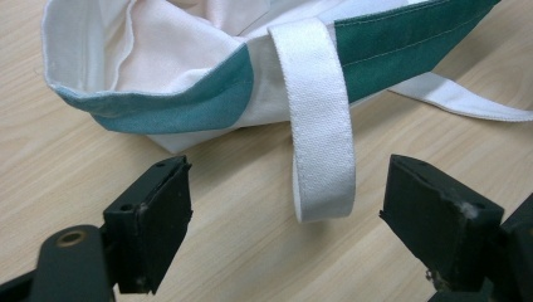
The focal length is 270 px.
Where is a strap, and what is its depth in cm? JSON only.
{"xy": [324, 156], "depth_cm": 10.4}
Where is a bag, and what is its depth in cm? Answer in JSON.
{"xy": [182, 71], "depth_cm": 17.7}
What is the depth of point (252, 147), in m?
0.18
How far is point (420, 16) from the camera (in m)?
0.14
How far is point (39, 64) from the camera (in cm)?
22.3
